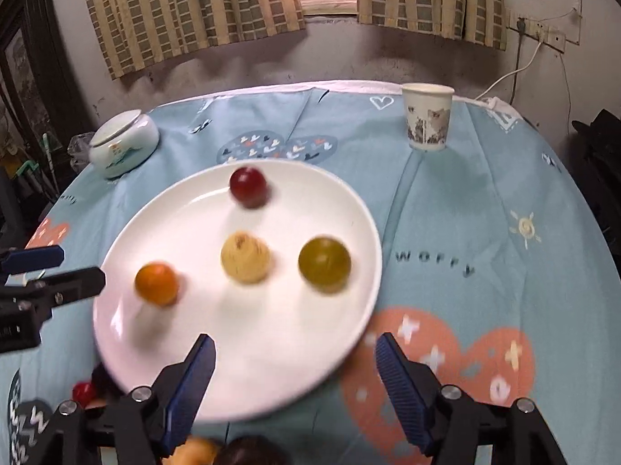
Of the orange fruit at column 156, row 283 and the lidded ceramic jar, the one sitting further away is the lidded ceramic jar.
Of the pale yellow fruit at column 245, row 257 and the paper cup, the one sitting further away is the paper cup.
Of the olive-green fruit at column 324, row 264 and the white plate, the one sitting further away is the white plate.
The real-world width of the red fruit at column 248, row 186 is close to 3.7 centimetres.
